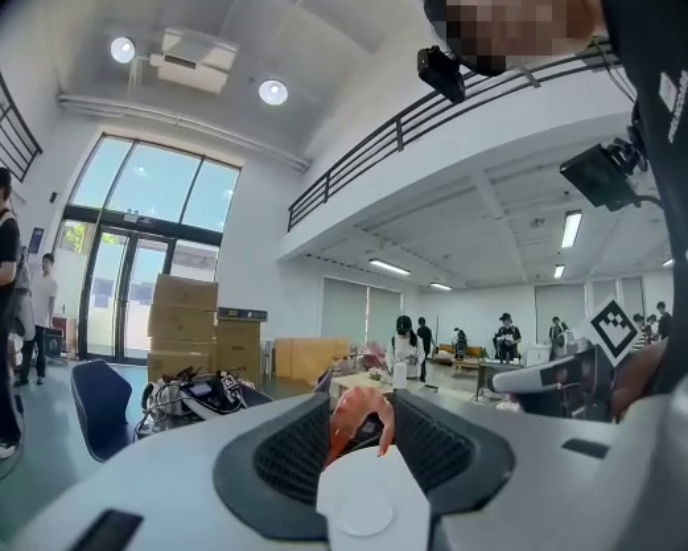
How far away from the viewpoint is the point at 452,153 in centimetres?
134.6

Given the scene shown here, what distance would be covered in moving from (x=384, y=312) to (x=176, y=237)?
18.355ft

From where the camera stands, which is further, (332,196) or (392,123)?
(332,196)

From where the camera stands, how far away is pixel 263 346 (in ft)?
11.367

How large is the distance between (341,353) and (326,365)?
47.2cm

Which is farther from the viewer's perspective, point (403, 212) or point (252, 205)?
point (252, 205)

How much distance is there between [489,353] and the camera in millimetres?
4293

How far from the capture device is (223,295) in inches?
137.30

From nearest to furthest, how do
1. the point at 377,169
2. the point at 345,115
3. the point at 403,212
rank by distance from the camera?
the point at 377,169 → the point at 403,212 → the point at 345,115

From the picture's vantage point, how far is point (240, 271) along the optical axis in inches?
147.40

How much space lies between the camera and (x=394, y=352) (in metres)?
2.258

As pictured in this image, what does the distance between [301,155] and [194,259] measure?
3.372m

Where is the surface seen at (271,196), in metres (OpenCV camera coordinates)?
(-1.671, -1.826, 4.321)

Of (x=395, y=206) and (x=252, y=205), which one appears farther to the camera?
(x=252, y=205)

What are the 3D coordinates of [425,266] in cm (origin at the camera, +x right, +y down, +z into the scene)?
(186.4, -22.7, 430.5)

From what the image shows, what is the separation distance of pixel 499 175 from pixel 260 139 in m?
4.609

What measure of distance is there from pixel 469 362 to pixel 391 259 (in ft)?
10.801

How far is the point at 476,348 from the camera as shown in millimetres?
4590

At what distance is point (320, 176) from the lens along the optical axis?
3772 mm

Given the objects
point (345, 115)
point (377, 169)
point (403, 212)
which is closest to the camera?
point (377, 169)

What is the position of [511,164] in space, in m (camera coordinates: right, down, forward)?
(1.519, -1.063, 1.356)

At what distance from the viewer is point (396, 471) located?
440 millimetres

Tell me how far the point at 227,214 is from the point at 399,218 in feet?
11.184
